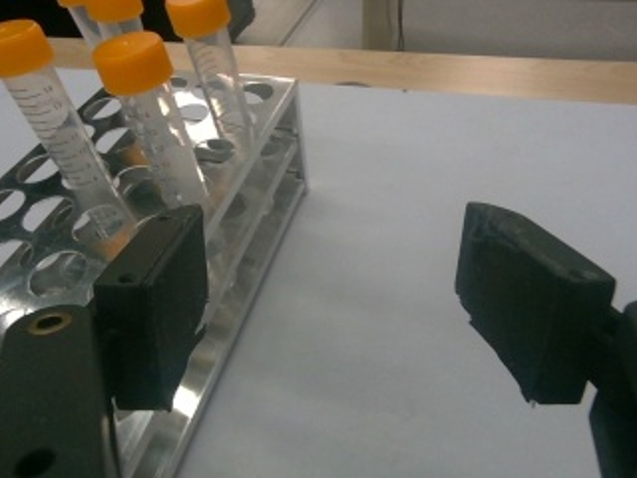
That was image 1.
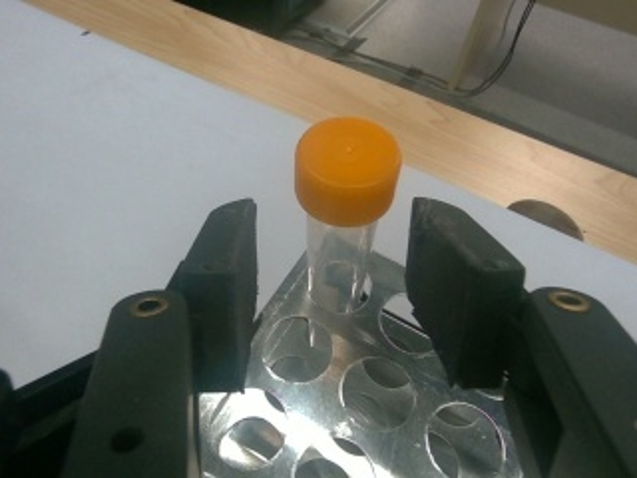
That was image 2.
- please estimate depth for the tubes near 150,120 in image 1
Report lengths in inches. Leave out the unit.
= 5
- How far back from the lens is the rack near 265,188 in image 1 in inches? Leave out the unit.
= 8
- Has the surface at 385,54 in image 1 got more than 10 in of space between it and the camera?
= Yes.
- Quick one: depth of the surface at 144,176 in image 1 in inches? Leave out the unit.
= 7
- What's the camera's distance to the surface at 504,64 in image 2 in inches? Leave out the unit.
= 55
